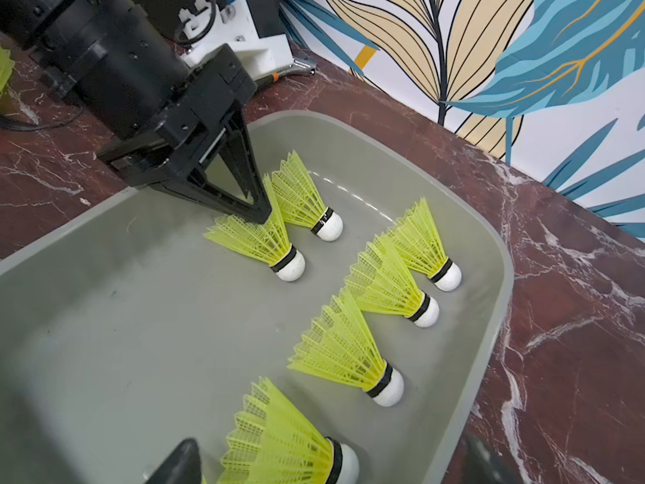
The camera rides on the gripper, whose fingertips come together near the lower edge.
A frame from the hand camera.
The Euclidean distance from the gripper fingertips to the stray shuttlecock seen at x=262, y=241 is 21.9 centimetres.
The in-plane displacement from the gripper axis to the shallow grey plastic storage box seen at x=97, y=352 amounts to 15.7 centimetres to the left and 8.7 centimetres down.
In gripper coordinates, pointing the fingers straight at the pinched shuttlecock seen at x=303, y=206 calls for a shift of 2.6 centimetres to the left and 3.6 centimetres down.
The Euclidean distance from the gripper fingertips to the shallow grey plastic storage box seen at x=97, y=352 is 22.3 centimetres.
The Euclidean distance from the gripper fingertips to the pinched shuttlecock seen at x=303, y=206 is 25.2 centimetres.
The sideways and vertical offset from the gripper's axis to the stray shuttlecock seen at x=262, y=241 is 5.6 centimetres to the left and 4.7 centimetres down.
